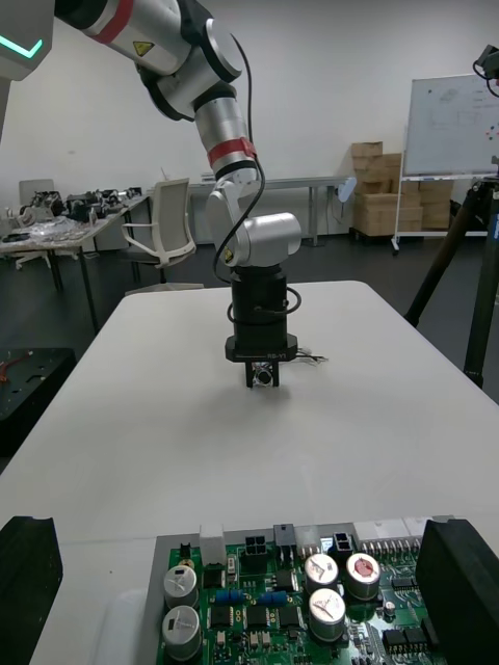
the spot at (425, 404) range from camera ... 25 inches.
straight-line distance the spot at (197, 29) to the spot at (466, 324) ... 105 inches.
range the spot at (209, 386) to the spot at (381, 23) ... 208 inches.
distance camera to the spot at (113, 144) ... 188 inches.
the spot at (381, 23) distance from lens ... 173 inches.
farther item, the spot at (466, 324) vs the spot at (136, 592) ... The spot at (466, 324).
